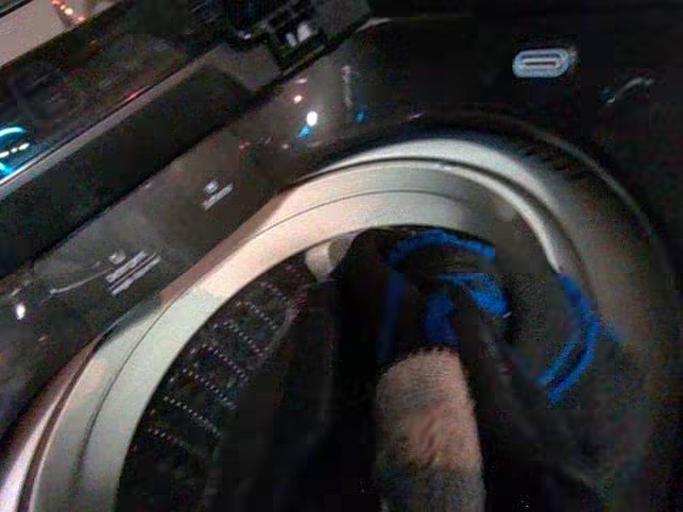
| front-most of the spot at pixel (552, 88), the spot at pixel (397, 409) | the spot at pixel (397, 409) |
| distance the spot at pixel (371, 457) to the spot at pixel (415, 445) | 0.8 cm |
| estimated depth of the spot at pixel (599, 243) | 28.6 cm |
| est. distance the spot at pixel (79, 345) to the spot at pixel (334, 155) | 27.0 cm |
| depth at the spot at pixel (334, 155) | 41.7 cm |
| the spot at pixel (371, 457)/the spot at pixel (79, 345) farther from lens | the spot at pixel (79, 345) |
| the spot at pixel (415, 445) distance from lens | 6.1 cm |
